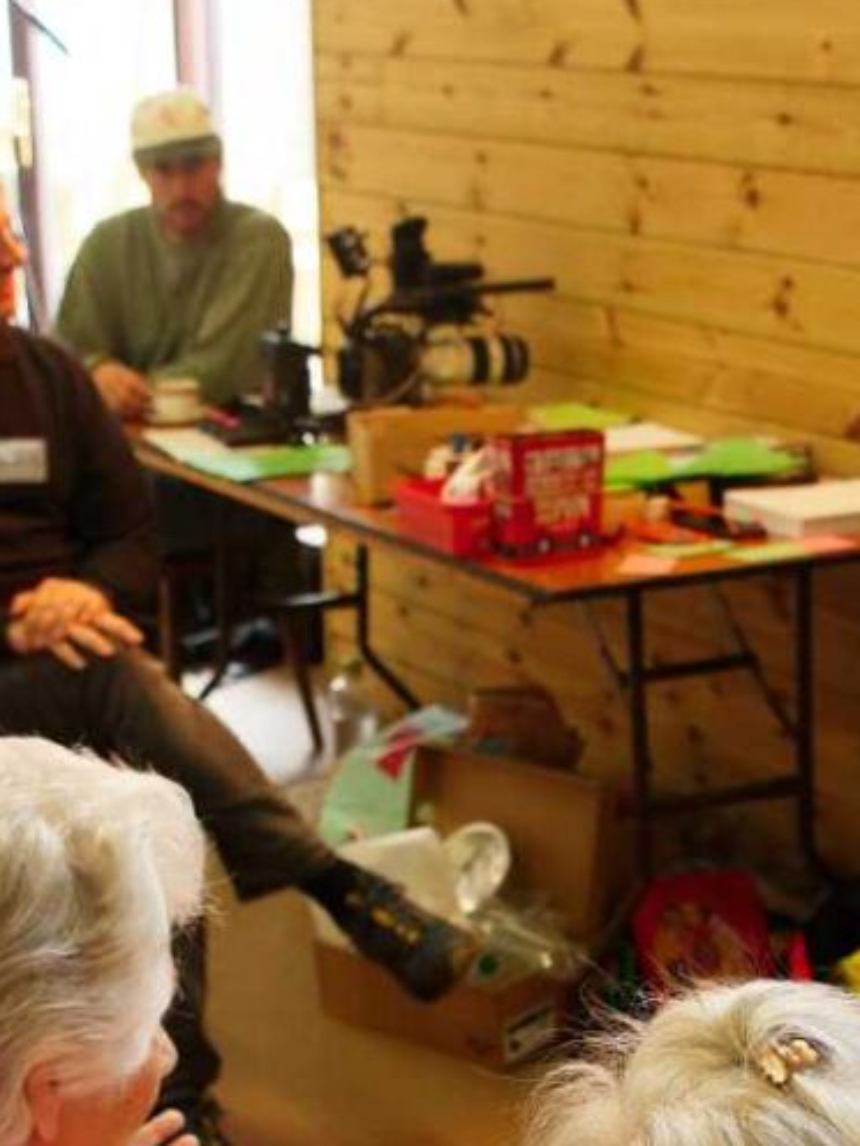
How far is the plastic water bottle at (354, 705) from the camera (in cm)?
511.7
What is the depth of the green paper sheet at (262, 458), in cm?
407.8
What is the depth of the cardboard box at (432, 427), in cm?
376.0
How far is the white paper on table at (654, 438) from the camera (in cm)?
399.0
